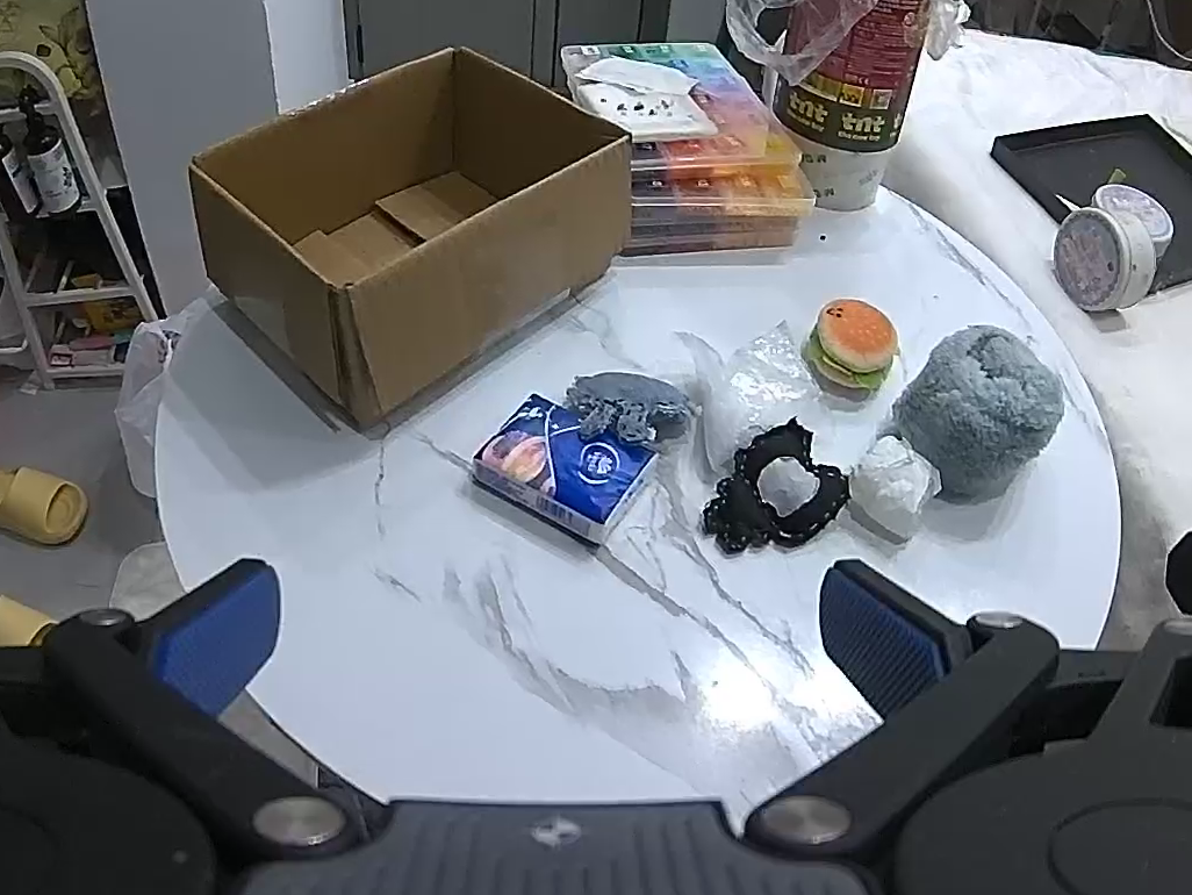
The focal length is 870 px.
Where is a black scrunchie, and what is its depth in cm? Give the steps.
Pixel: (739, 517)
Edge pixels: (735, 455), (805, 542)
Apparent size = sqrt((805 - 735)^2 + (542 - 455)^2) = 112 px
True size: about 5.5 cm
Depth = focal length * true size / apparent size = 870 * 5.5 / 112 = 42.7 cm
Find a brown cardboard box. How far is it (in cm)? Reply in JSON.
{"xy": [385, 228], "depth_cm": 55.5}
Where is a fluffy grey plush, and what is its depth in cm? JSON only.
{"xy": [984, 401], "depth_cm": 39.3}
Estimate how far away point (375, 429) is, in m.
0.44
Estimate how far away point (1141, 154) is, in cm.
121.9
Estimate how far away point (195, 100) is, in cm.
107.7
